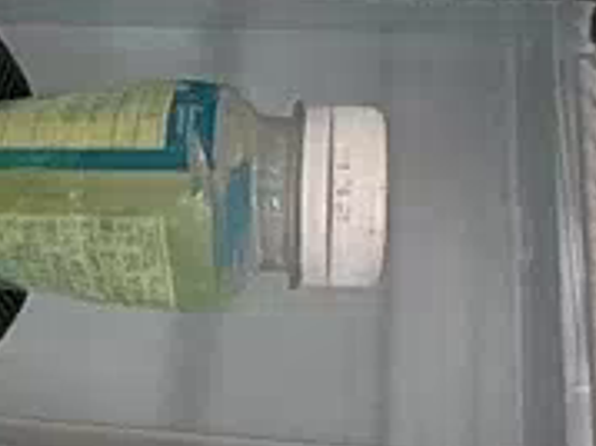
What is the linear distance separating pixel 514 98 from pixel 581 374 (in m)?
0.12

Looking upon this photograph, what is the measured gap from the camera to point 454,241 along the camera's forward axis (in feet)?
1.01

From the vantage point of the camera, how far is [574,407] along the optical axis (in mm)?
292

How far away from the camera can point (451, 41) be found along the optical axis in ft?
1.03

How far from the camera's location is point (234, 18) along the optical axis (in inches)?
12.18

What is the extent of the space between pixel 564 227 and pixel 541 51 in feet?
0.25

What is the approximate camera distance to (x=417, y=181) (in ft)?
1.02

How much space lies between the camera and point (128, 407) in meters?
0.30

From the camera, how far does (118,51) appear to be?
316 mm

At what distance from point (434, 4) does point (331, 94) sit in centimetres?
5.7

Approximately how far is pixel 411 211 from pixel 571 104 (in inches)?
3.11

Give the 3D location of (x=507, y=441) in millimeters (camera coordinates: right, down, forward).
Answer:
(82, 85, 295)

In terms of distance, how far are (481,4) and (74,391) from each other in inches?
9.06

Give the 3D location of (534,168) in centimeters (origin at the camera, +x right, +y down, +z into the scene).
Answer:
(9.9, -2.4, 31.0)

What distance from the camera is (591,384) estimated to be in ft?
0.91

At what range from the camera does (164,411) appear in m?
0.30

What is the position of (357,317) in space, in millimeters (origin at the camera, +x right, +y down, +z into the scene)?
(24, 39, 303)

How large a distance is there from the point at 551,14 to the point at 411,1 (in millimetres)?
58
